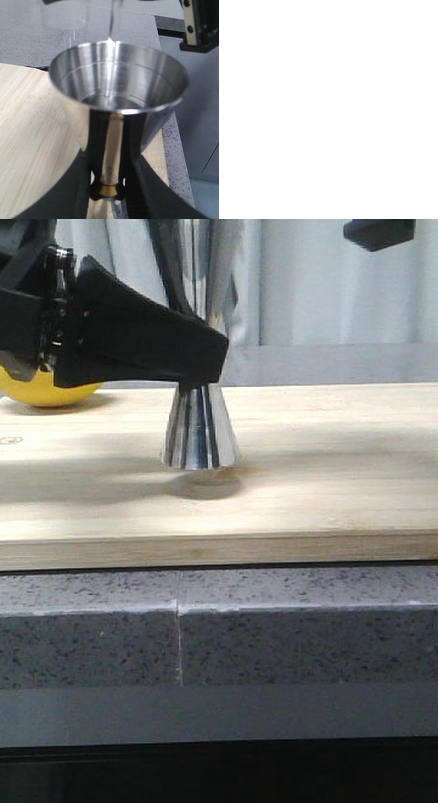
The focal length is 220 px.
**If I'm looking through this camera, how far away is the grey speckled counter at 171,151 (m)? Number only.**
0.26

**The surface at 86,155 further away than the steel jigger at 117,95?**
No.

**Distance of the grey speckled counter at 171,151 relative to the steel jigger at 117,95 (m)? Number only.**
0.16

